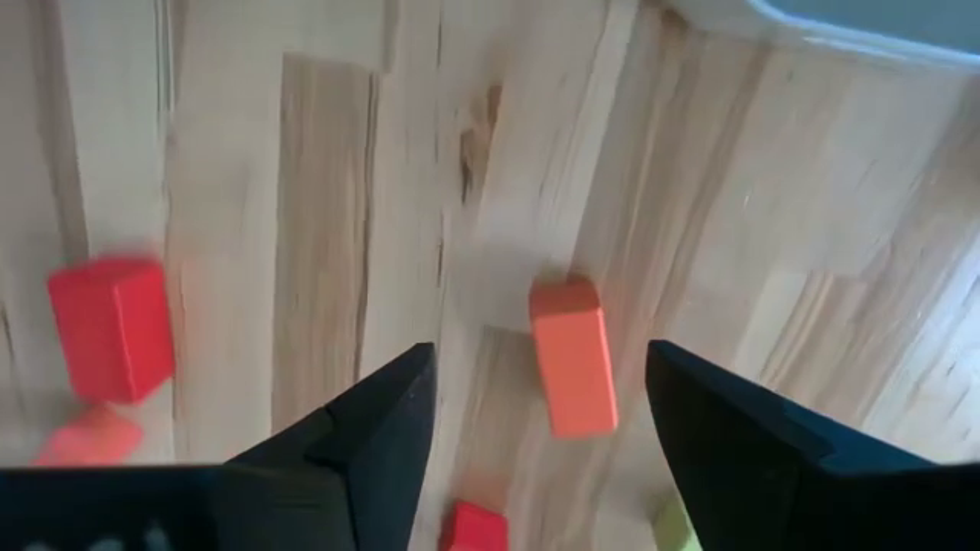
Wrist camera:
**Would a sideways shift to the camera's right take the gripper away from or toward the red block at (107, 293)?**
away from

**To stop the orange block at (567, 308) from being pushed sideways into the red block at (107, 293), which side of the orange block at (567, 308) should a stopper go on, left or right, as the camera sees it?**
left

